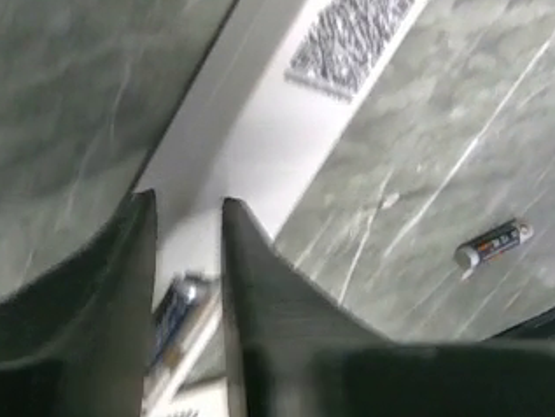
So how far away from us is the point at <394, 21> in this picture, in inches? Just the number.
6.1

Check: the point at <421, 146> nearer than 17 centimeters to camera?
No.

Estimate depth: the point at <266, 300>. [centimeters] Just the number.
9.0

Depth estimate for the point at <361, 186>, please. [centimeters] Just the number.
23.3

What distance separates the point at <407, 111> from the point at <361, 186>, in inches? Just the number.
1.2

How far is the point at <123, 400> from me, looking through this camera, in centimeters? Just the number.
9.4

